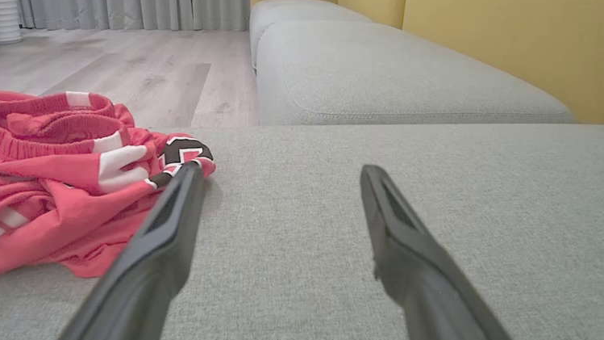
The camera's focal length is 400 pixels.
### From the camera, how far is the surface at (487, 231) in centimeters?
29.6 cm.

### depth from camera for the surface at (480, 170)
In centimeters, please.
37.9 cm.

### How distant is the surface at (487, 231) from the surface at (246, 268) in centimeters?
17.7 cm.

### Is the surface at (549, 87) less than 200 cm out from the lens? (Y/N)
Y.

### Need the camera-distance difference: the surface at (140, 101) minus the surface at (144, 286). In centimeters, please.
161.8 cm.

### Which is at a greater distance from the camera, the surface at (390, 73) or the surface at (246, 268)?
The surface at (390, 73).

